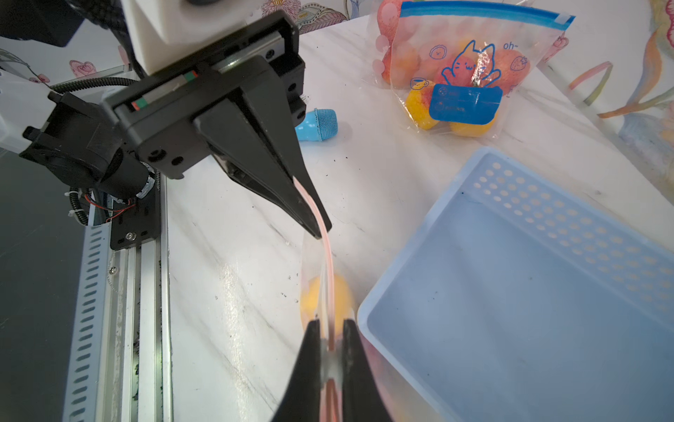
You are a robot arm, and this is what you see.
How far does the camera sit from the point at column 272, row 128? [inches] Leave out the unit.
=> 4.4
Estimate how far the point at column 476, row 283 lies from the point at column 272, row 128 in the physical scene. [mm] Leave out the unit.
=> 315
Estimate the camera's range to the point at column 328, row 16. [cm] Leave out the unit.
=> 58.3
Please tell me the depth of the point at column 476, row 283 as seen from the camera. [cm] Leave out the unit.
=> 30.1
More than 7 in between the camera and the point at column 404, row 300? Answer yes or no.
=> Yes
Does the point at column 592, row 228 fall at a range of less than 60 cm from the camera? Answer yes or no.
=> Yes
